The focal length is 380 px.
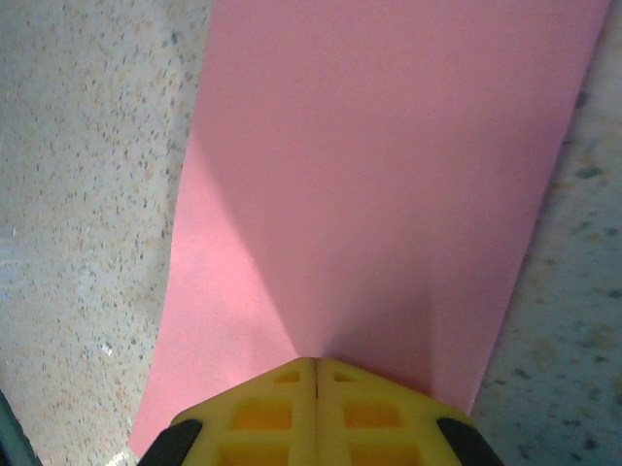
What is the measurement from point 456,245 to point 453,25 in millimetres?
41

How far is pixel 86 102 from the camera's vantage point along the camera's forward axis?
179 mm

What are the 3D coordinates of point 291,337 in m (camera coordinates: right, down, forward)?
(-0.006, 0.026, 0.100)

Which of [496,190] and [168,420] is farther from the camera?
[168,420]

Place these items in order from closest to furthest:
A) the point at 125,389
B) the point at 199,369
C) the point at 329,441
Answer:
1. the point at 329,441
2. the point at 199,369
3. the point at 125,389

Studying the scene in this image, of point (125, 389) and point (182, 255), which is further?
point (125, 389)

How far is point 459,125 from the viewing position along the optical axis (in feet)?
0.23

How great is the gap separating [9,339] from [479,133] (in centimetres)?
35.8

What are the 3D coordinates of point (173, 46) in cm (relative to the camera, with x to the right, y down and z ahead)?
(-4.8, -6.6, 13.1)

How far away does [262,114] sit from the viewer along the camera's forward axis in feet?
0.34

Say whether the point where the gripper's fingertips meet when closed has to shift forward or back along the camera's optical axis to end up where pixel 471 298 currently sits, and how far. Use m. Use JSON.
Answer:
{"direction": "back", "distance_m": 0.022}

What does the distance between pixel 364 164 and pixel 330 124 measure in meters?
0.01

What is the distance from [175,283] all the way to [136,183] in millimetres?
47

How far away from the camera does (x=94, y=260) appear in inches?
7.13

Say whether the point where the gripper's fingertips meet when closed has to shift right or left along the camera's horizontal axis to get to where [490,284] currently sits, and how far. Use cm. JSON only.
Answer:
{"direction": "right", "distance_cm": 3.1}

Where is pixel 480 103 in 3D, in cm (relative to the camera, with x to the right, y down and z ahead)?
(3.1, -2.4, 6.9)

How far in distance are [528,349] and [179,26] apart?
0.454ft

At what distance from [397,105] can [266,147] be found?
38mm

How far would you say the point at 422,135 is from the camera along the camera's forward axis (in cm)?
7.6

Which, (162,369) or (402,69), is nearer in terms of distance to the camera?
(402,69)

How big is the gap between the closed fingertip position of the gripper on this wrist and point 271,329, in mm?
20

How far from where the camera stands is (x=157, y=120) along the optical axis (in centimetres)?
13.9

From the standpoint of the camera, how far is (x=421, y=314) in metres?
0.08

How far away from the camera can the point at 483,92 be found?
6.8 cm

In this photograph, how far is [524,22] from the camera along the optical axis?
0.209 ft

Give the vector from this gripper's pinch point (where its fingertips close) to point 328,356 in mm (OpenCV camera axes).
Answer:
(3, -5, 0)

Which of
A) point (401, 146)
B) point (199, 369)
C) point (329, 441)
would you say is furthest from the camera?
point (199, 369)
